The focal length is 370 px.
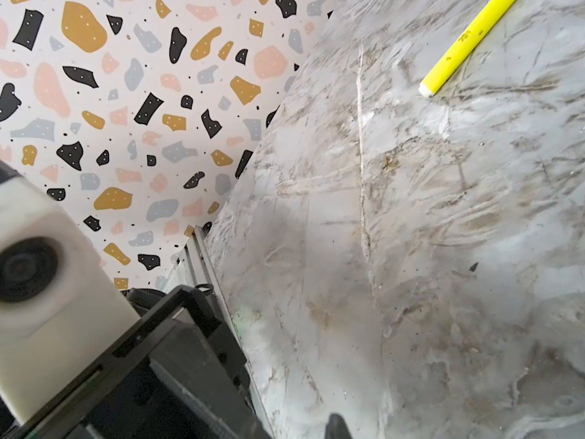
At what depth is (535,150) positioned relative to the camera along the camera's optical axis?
0.24 metres

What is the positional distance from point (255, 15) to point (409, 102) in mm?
394

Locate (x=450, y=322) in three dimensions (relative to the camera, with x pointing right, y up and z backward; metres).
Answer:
(0.102, -0.063, -0.242)

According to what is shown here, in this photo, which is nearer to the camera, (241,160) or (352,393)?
(352,393)

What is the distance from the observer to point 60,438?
0.12m

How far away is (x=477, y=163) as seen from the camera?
27.3 cm

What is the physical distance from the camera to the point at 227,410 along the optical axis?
124 millimetres

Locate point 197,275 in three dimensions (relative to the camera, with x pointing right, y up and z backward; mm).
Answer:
(-155, -86, -617)

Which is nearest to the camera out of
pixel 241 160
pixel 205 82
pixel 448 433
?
pixel 448 433

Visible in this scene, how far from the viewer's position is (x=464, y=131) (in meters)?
0.29

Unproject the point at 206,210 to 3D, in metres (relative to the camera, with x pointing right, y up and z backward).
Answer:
(-0.165, 0.016, -0.720)

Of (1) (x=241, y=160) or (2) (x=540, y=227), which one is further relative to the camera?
(1) (x=241, y=160)

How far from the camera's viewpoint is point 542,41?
0.27 metres

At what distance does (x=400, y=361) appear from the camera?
259 millimetres

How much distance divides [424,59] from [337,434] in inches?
14.51

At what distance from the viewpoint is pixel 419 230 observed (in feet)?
0.95

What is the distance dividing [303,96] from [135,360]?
0.49 metres

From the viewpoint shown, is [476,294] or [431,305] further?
[431,305]

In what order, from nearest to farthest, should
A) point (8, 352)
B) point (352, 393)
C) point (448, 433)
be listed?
point (8, 352), point (448, 433), point (352, 393)

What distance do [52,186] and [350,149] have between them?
503 mm

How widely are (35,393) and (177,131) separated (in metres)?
0.57

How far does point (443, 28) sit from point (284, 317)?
0.31 meters

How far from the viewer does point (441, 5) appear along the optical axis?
38.5 cm
